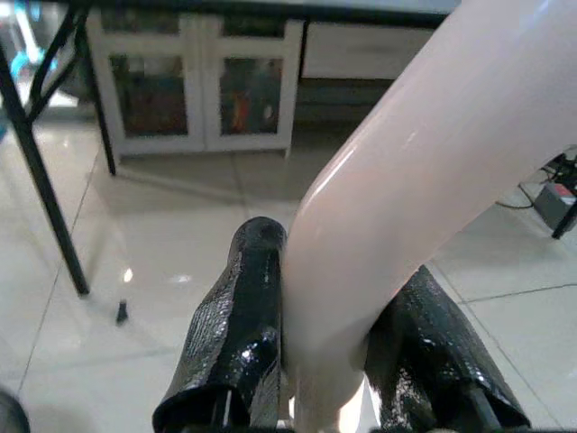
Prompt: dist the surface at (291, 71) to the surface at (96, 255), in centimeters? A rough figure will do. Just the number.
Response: 83

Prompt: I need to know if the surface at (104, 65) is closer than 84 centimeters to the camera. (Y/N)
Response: N.

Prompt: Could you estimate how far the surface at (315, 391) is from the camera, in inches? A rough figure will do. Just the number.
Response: 3

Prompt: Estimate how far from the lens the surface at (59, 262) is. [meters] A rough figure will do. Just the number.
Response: 0.95

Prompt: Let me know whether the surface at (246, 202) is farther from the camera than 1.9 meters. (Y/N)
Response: N.

